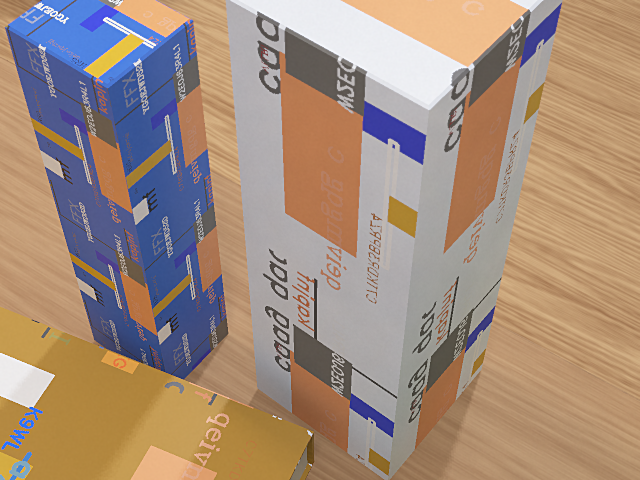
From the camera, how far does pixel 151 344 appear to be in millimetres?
458

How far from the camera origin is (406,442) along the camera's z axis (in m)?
0.45

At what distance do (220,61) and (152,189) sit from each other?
1.44 m

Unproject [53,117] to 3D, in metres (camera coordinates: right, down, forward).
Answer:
(-0.089, -0.041, 0.377)

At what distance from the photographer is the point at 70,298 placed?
0.52 m

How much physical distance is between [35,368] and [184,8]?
1.48 metres

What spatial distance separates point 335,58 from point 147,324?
182mm

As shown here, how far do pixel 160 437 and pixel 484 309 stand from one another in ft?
0.45

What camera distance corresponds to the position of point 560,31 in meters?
1.84

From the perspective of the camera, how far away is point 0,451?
0.44m

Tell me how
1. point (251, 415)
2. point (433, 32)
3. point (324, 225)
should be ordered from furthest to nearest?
point (251, 415)
point (324, 225)
point (433, 32)

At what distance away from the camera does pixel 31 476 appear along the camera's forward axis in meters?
0.43

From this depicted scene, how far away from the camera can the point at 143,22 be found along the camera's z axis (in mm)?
357

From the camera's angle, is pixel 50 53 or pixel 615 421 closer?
pixel 50 53

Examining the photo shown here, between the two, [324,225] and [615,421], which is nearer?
[324,225]

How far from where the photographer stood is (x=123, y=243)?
409 mm

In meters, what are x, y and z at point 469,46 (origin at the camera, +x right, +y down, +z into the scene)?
(0.040, -0.052, 0.303)

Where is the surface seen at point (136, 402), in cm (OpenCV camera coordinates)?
(-7.3, 6.5, 45.1)

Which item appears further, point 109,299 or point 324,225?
point 109,299

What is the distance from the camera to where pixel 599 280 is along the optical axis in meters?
1.53

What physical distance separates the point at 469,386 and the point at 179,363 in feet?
0.41

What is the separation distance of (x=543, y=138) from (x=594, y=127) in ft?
0.27

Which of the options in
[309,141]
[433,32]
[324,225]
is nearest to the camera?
[433,32]
